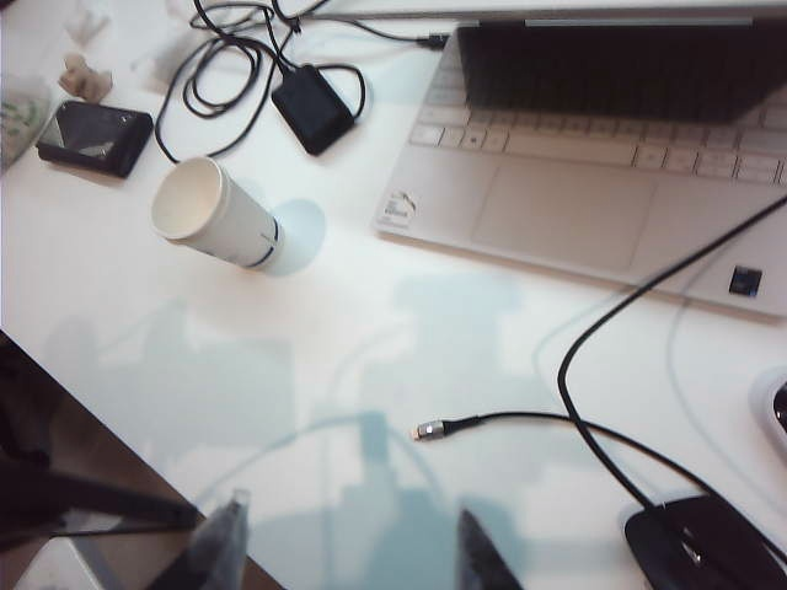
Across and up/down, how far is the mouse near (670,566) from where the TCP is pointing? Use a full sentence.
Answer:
Centering the claw on the mouse near (670,566) means moving it 0.140 m right and 0.179 m down.
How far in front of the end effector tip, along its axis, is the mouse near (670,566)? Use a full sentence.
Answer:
In the pointing direction, the distance still to close between the jaws and the mouse near (670,566) is 0.107 m.
